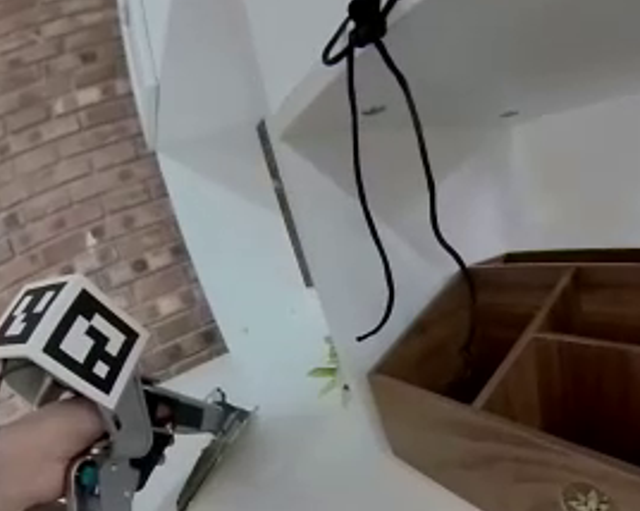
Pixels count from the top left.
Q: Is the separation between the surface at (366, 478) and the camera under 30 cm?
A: yes
